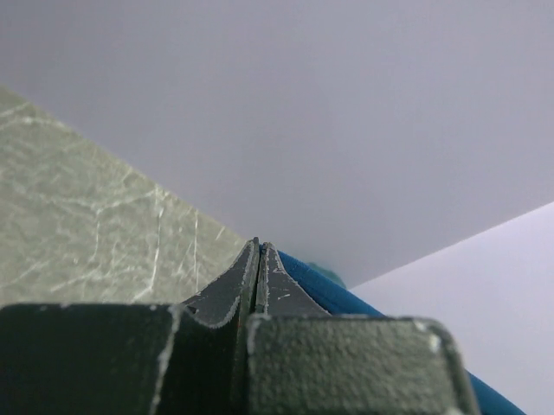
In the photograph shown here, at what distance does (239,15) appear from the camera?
55.1cm

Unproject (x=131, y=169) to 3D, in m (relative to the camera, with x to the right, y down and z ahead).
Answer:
(-0.332, -0.094, 0.776)

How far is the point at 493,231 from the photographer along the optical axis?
0.916m

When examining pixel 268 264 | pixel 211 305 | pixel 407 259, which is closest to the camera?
pixel 211 305

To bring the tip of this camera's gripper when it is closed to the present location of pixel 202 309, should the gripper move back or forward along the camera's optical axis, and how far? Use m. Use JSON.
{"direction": "back", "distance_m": 0.074}

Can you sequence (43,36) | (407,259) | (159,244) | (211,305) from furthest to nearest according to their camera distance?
(407,259) → (159,244) → (43,36) → (211,305)

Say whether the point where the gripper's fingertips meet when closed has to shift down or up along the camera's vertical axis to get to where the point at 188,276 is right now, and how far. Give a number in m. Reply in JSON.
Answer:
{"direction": "down", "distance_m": 0.130}

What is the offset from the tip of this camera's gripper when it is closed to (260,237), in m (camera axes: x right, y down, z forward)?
(-0.036, 0.061, 0.815)

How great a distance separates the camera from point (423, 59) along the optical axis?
0.596m

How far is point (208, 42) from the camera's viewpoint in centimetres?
58.3

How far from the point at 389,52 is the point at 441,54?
0.091 m

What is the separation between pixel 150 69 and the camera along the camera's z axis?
0.619 m

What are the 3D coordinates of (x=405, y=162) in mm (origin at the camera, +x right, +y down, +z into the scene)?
(293, -106, 763)

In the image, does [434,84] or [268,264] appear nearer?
[268,264]

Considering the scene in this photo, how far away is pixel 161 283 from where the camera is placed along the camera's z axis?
69.1 cm

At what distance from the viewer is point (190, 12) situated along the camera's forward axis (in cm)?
54.9

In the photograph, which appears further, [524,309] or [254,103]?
[524,309]

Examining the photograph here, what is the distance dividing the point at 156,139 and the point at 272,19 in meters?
0.347

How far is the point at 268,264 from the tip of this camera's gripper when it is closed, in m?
0.036

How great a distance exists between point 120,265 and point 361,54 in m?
0.588

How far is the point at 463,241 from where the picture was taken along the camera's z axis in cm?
96.2

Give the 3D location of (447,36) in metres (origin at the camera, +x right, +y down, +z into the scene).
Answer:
(0.292, -0.294, 0.569)

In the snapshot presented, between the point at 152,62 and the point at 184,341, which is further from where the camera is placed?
the point at 152,62

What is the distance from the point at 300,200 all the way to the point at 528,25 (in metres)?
0.543

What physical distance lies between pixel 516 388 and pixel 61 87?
44.19 inches

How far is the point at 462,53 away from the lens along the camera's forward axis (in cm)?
58.8

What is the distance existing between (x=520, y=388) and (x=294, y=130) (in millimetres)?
733
